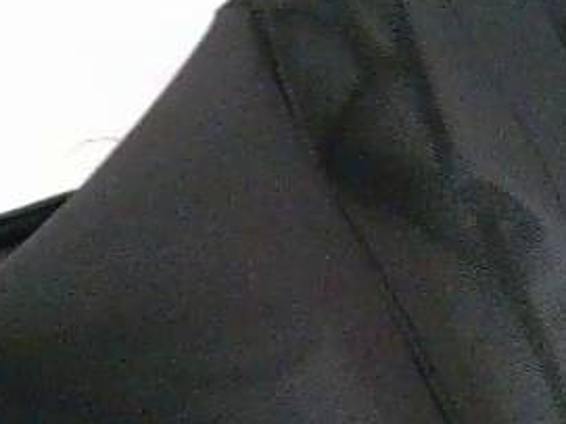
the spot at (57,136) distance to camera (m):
0.402
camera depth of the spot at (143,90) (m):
0.399
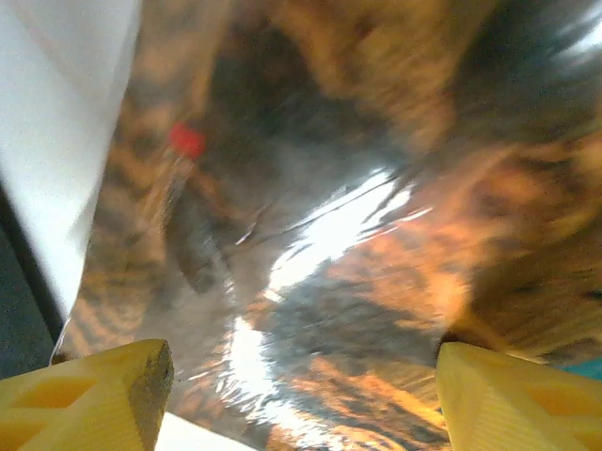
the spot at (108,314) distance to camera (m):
0.107
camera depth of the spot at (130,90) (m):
0.061
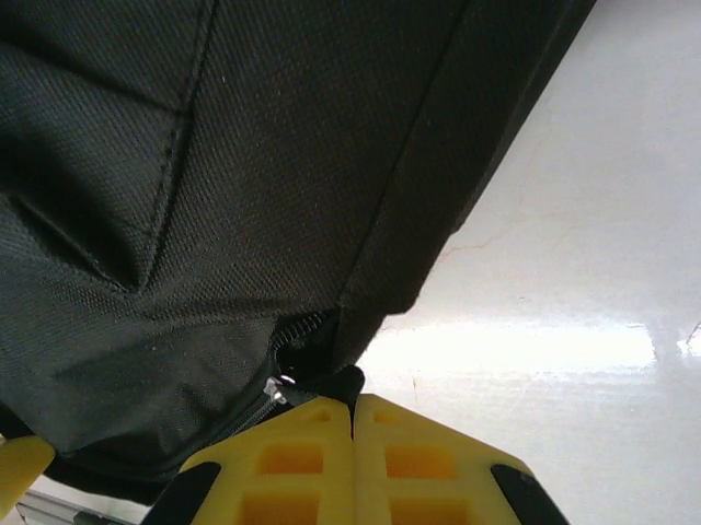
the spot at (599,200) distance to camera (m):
0.166
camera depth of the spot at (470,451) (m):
0.067
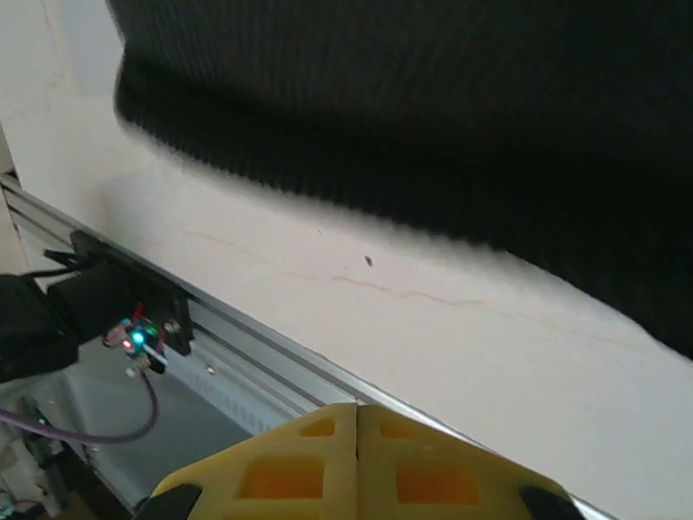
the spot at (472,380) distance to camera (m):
0.258
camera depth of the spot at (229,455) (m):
0.072
